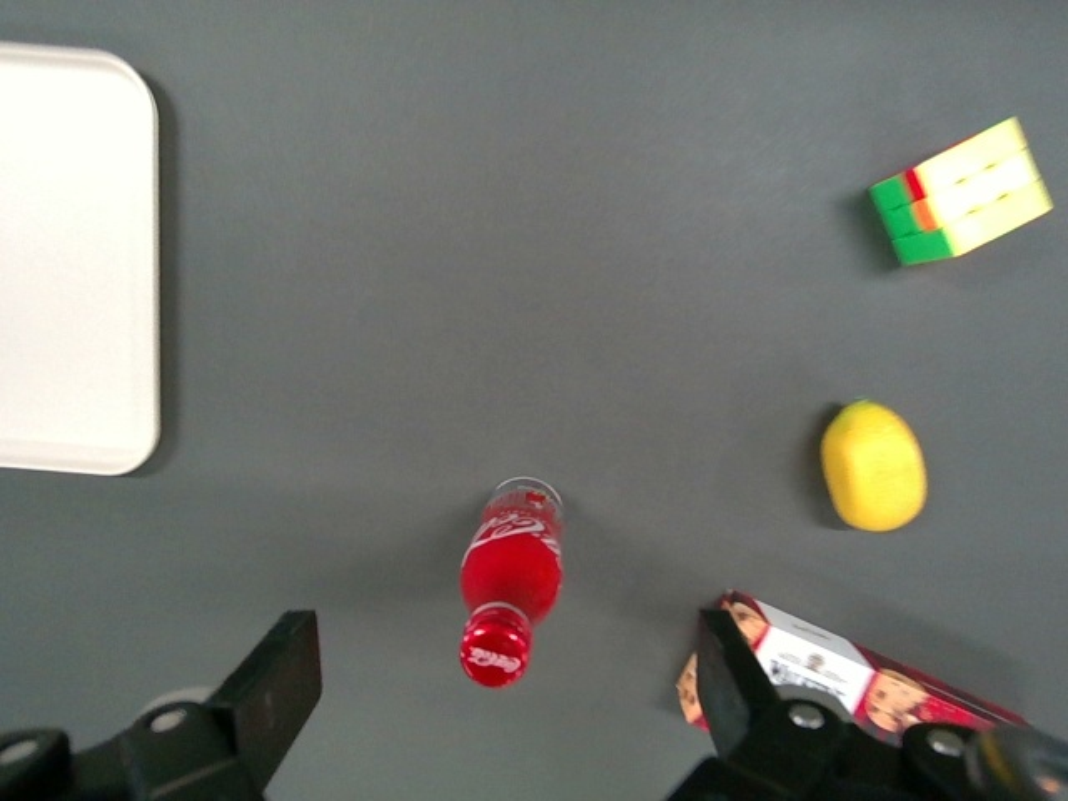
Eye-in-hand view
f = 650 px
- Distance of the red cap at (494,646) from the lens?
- Around 0.260 m.
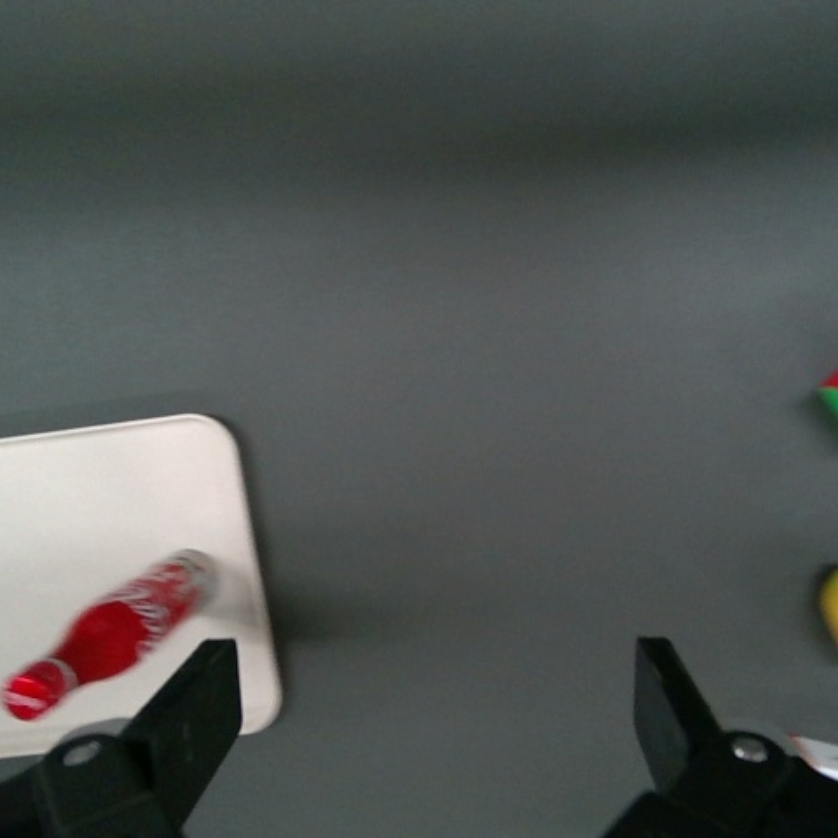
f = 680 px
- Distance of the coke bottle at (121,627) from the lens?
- Around 0.416 m.
